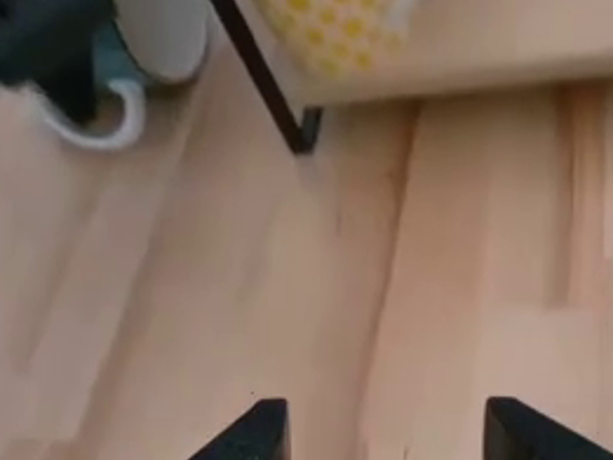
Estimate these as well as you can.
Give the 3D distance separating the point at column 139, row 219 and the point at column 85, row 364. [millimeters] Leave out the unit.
90
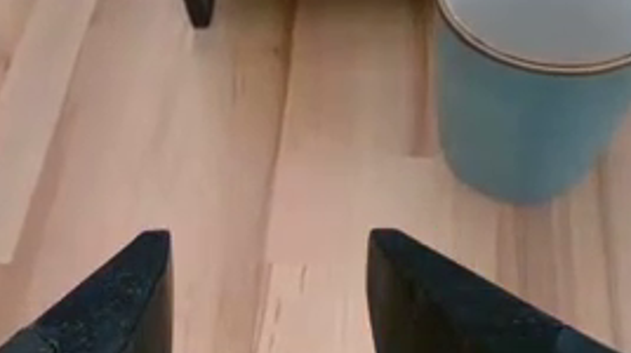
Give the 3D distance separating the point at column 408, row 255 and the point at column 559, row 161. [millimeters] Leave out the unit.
283
